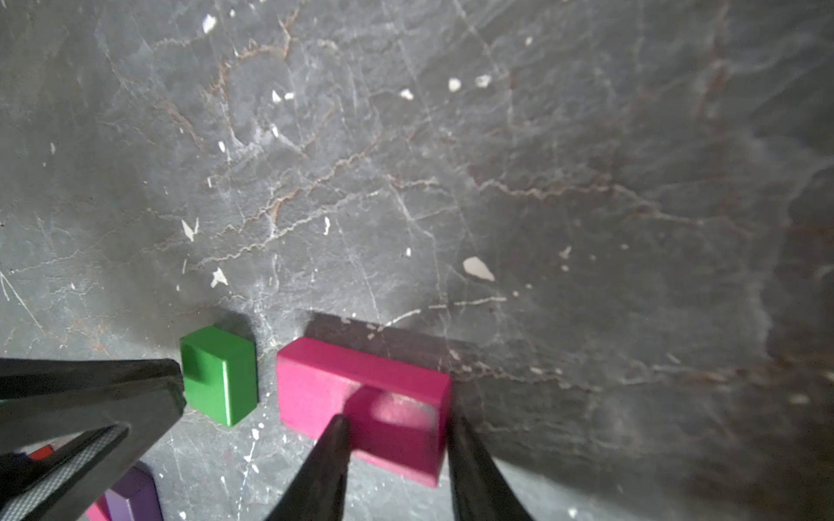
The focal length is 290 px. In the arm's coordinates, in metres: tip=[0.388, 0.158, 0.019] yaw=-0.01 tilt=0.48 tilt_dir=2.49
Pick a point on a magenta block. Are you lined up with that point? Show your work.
Magenta block: at (361, 387)
Going straight down, the gripper lands at: (405, 427)
Gap right in the picture ≈ -0.012 m
Gap up in the picture ≈ 0.014 m
Picture right, in the arm's axes = (cos(yaw), sin(yaw)) = (cos(-0.01), sin(-0.01)) = (1.000, -0.010)
Picture up, in the arm's axes = (-sin(yaw), cos(yaw)) = (0.010, 1.000)
Move = gap right * picture right + gap up * picture up = -0.012 * (1.000, -0.010) + 0.014 * (0.010, 1.000) = (-0.012, 0.014) m
Target = tip + move = (0.388, 0.158) + (-0.012, 0.014) = (0.376, 0.172) m
Length of the move = sqrt((-0.012)^2 + 0.014^2) = 0.018 m
Lined up (within 0.02 m)? 0.018 < 0.02, so yes
